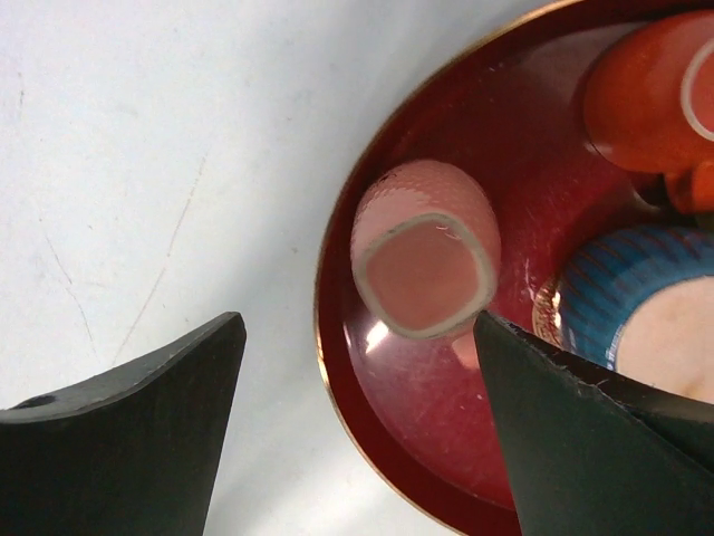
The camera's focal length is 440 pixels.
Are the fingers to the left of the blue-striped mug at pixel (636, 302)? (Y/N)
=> Y
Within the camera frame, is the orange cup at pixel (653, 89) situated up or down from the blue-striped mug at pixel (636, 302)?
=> up
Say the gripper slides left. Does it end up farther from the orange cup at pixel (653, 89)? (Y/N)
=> Y
